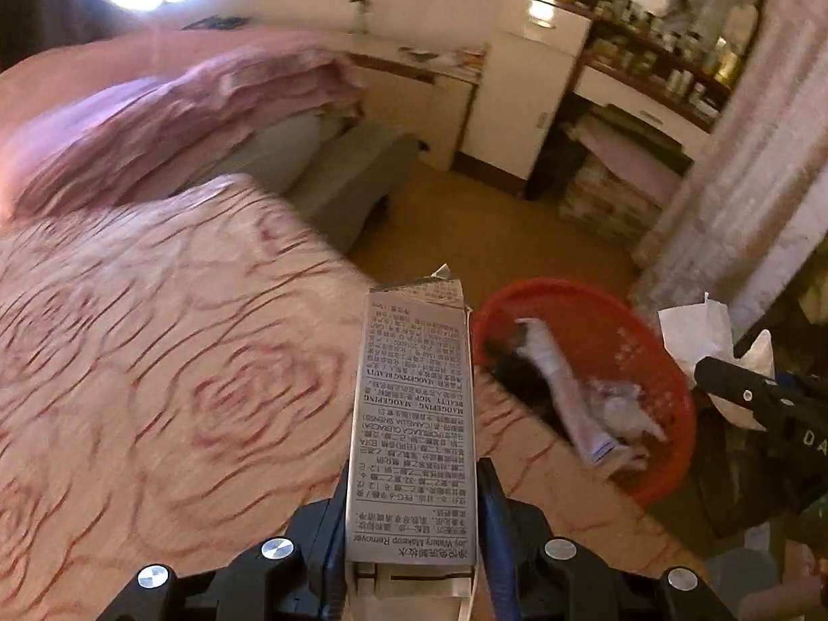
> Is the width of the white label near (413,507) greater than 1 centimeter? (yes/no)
Yes.
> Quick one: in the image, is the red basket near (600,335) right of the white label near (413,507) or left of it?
right
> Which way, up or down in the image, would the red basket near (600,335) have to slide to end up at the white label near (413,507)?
down
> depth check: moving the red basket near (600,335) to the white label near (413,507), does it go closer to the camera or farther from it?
closer
